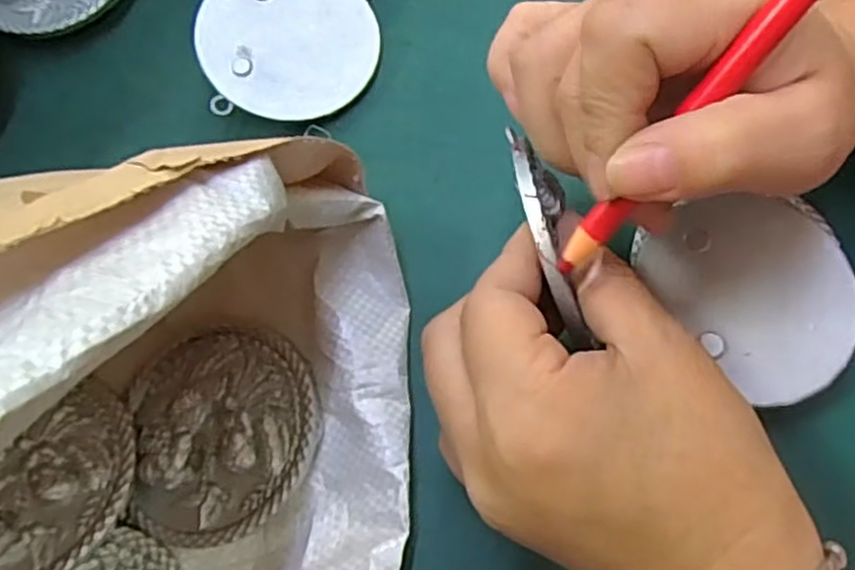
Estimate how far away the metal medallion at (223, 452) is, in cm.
25.0
